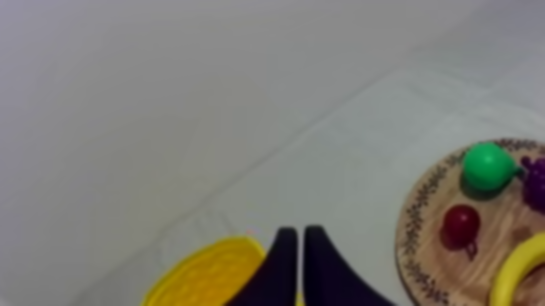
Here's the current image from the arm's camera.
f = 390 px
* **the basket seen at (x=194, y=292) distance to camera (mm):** 498
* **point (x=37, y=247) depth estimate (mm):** 615
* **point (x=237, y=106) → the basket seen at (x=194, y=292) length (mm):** 341
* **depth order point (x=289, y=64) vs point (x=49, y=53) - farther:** point (x=289, y=64)
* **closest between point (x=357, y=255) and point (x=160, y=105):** point (x=357, y=255)
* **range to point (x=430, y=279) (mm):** 439
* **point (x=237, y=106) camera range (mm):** 696
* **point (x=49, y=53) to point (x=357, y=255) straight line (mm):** 556
